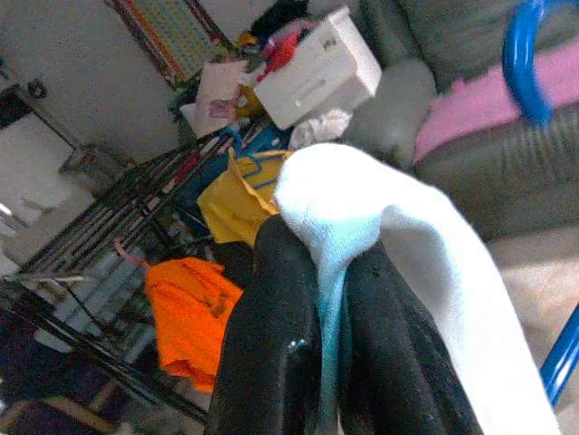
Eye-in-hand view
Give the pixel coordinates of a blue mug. No blue mug in view, so I can't say.
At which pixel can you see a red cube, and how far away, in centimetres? No red cube in view, so I can't say.
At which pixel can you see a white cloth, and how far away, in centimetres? (398, 245), 9 cm
